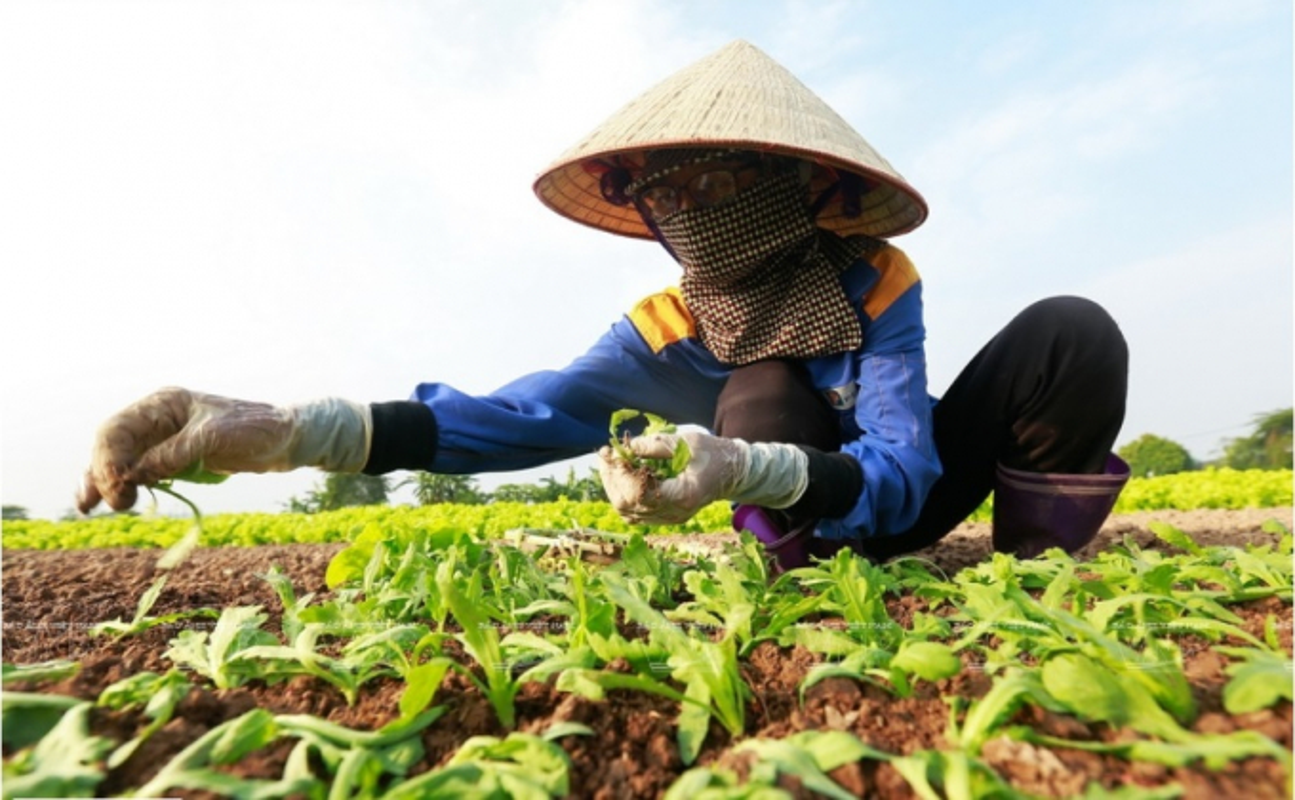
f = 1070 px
Depth-wise, the farmer at (734, 355) exceeds the conical straw hat at (734, 120) by 19 cm.
Seen from the camera, the white work glove at (218, 442) lies at a depth of 92 cm.
In camera coordinates, the glove on right hand at (703, 477) has a depth of 93 cm.
The depth at pixel (263, 435) is 96 cm.
The depth of pixel (1019, 437) is 130 cm.
